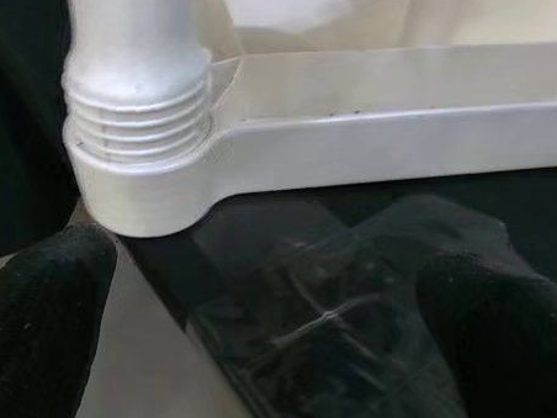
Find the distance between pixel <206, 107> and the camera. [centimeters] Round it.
18 cm
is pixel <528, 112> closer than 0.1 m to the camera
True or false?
false
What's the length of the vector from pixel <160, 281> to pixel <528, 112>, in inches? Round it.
7 in
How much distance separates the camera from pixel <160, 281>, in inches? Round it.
8 in
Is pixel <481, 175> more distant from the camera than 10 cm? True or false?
true
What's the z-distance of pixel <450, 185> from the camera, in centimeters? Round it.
24 cm
